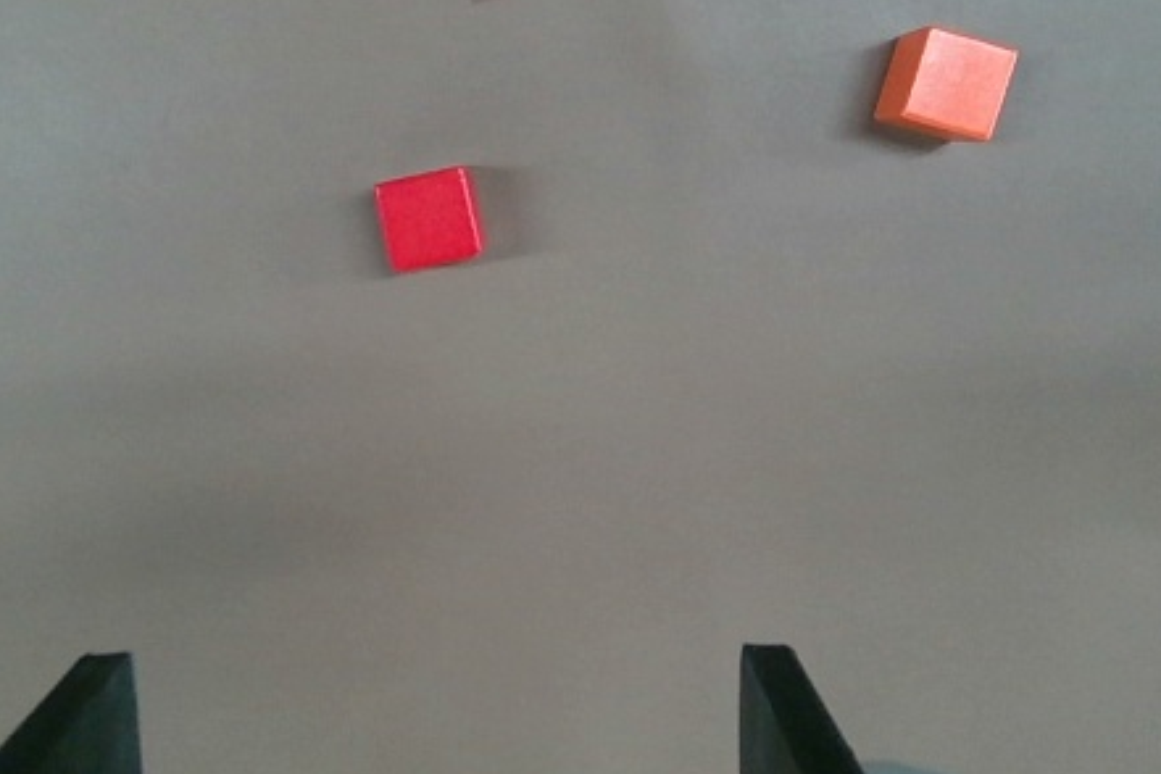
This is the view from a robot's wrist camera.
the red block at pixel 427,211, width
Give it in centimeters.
It's about 5.1 cm across.
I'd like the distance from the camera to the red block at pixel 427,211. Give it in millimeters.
Maybe 543 mm.
